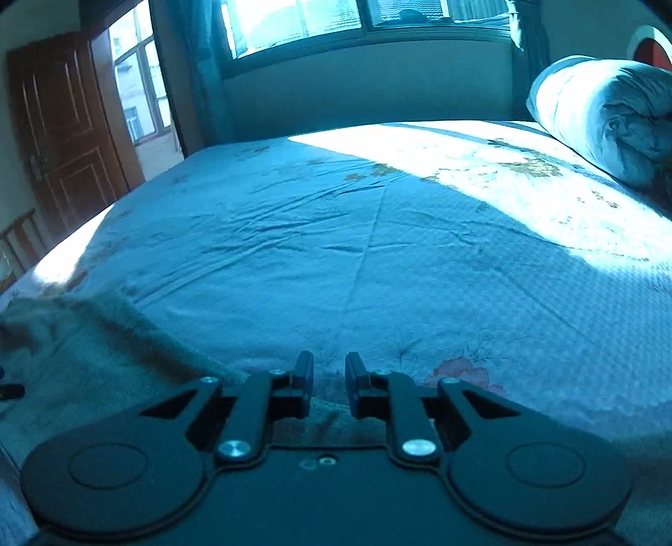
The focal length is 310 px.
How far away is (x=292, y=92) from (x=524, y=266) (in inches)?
61.82

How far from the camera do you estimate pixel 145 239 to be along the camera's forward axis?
19.72 inches

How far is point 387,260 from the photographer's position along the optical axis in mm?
294

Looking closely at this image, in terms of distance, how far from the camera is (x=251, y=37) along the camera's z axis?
1.41 m

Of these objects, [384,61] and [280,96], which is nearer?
[384,61]

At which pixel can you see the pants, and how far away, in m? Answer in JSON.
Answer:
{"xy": [97, 357], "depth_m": 0.232}

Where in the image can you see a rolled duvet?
(600, 122)

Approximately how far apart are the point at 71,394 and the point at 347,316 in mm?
262

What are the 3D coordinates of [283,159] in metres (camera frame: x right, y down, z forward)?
(-0.117, -0.325, 0.745)

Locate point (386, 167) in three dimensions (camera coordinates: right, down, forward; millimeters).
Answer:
(103, -216, 530)

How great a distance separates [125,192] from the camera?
205.6 cm

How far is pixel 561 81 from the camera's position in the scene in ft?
1.60

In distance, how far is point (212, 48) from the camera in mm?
1277

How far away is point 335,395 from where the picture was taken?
18.5 centimetres

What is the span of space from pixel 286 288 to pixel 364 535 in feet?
0.85

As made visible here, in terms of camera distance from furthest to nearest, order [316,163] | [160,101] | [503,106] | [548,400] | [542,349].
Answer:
[160,101] → [503,106] → [316,163] → [542,349] → [548,400]

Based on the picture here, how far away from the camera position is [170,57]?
4.425ft

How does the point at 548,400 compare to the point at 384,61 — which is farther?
the point at 384,61

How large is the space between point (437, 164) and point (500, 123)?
1.922ft
